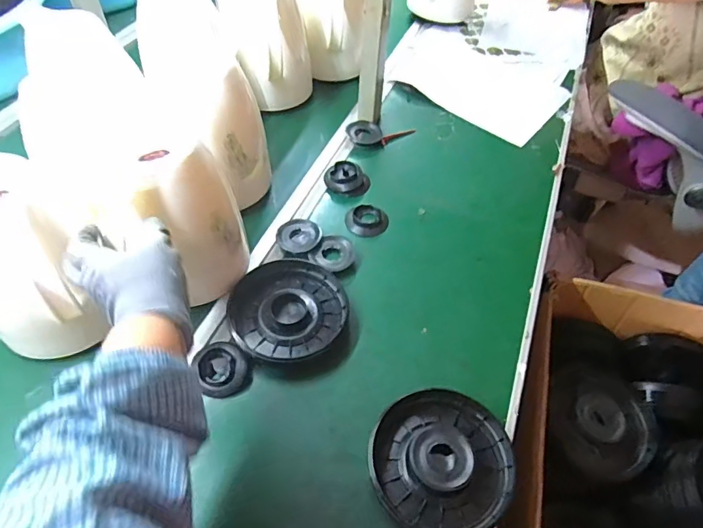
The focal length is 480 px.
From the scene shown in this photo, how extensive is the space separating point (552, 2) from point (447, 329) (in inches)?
38.88

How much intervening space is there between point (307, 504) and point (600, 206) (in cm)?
140.8

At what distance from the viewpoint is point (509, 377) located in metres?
0.554

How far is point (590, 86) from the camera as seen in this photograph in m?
1.146

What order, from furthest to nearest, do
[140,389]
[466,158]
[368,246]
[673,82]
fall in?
[673,82] → [466,158] → [368,246] → [140,389]

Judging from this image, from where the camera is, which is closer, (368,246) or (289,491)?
(289,491)

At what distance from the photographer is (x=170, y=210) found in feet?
1.592

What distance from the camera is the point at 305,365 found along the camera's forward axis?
0.560 meters

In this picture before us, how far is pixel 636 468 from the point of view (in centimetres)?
60.5

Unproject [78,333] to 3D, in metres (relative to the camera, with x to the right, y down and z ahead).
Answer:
(-0.280, 0.071, 0.493)

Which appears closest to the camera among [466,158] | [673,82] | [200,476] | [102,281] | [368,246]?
[102,281]

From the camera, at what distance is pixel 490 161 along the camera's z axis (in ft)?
2.616

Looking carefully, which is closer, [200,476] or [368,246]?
[200,476]

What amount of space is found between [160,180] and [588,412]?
0.574m

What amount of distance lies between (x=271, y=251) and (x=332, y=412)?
9.08 inches

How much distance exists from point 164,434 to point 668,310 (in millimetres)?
717

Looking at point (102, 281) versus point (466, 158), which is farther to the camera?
point (466, 158)

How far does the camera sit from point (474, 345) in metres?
0.586

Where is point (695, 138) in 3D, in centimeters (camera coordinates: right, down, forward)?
(67.3, -24.6, 94.2)

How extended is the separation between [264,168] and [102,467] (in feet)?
1.596

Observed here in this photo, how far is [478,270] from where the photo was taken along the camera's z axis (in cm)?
66.5

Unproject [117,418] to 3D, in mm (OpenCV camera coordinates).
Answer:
(-143, 95, 295)

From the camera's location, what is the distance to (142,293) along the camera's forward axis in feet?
1.254
